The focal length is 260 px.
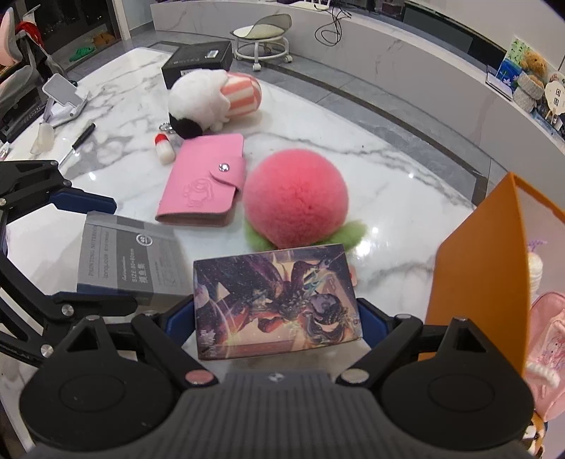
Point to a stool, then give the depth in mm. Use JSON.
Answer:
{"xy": [261, 35], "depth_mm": 1026}

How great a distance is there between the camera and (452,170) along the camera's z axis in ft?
2.81

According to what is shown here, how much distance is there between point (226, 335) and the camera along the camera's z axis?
111 mm

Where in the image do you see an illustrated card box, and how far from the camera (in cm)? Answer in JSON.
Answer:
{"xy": [279, 304], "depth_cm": 11.7}

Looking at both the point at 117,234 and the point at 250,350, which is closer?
the point at 250,350

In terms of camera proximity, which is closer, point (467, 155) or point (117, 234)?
point (117, 234)

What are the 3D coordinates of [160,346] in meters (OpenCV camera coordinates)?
(-0.036, 0.033, 0.071)

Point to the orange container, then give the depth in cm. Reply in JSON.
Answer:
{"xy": [484, 254], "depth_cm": 14.2}

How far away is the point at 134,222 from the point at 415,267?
0.25m

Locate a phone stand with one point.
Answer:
[64, 99]

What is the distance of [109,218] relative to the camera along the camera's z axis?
17.9 cm

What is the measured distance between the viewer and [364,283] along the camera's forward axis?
8.54 inches

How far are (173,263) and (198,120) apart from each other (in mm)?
170

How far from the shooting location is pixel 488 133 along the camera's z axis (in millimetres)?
859

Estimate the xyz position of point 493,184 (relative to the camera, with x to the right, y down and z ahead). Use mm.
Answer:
(928, -231, 842)

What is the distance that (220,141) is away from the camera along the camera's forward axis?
261mm

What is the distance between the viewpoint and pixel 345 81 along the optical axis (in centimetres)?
113.2

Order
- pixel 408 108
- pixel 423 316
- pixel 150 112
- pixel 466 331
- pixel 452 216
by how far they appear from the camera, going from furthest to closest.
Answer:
pixel 408 108
pixel 150 112
pixel 452 216
pixel 423 316
pixel 466 331

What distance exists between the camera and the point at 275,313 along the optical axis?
0.379ft

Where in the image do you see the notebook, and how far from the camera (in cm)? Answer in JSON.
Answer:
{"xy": [131, 261], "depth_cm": 16.1}

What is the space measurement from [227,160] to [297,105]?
0.535ft

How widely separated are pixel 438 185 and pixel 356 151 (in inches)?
4.30
